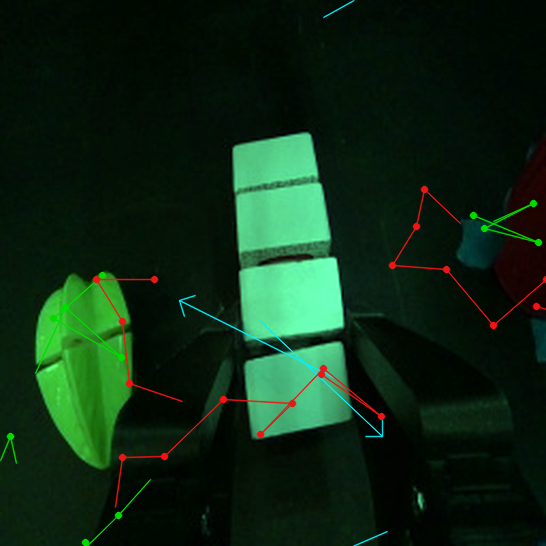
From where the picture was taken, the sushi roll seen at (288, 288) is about 12.2 centimetres away.
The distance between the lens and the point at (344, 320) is 11.9 centimetres.
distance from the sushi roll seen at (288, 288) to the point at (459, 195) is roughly 14.2 centimetres
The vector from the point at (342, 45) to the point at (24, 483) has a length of 27.5 centimetres.
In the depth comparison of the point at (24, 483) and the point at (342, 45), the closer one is the point at (24, 483).
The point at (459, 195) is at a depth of 20.4 centimetres.
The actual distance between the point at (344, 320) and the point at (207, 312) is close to 9.3 centimetres.
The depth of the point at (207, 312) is 18.9 centimetres.
